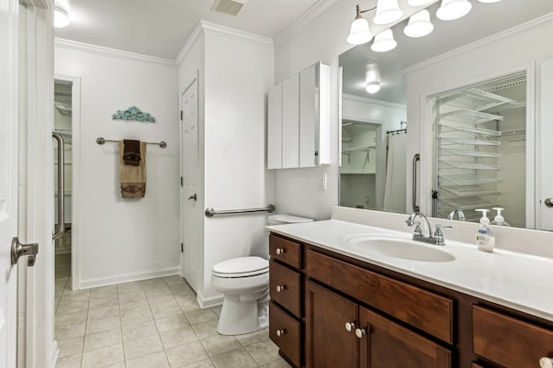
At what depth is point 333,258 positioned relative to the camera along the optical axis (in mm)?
1294

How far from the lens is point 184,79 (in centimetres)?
306

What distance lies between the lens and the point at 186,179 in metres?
3.01

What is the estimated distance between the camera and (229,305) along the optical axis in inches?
82.1

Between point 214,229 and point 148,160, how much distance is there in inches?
49.6

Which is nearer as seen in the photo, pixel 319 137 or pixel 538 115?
pixel 538 115

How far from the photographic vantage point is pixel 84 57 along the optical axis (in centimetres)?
285

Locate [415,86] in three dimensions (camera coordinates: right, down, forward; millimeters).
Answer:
(754, -528, 1606)

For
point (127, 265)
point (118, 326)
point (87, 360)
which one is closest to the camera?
point (87, 360)

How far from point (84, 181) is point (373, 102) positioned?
273 centimetres

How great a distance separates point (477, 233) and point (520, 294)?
1.84ft

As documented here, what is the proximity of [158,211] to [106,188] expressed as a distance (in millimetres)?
560

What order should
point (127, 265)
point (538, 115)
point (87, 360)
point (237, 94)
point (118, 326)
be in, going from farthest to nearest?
point (127, 265) → point (237, 94) → point (118, 326) → point (87, 360) → point (538, 115)

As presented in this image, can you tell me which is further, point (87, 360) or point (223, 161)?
point (223, 161)

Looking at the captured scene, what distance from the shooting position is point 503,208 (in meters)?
1.23

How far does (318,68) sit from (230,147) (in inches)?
38.5

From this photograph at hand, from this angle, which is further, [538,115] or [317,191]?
[317,191]

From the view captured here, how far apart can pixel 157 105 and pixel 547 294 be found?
10.9 feet

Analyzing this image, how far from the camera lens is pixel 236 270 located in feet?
6.69

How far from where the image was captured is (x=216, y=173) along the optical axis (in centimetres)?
248

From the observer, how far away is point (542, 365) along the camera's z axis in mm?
668

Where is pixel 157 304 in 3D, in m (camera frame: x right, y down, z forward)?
(-1.03, 1.04, 2.54)

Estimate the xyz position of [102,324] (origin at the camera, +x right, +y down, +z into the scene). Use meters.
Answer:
(-1.30, 1.05, 2.19)
